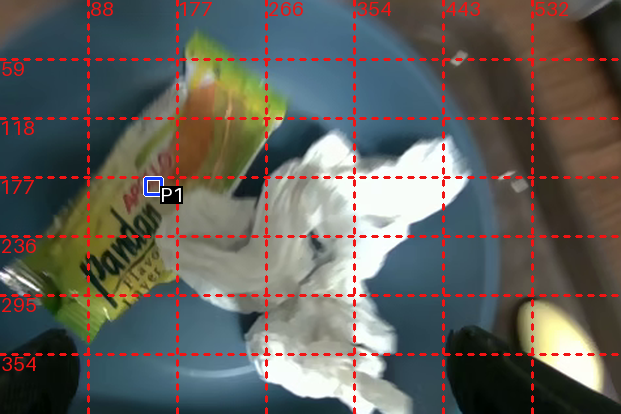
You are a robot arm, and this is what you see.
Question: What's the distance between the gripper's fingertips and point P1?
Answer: roughly 10.0 cm

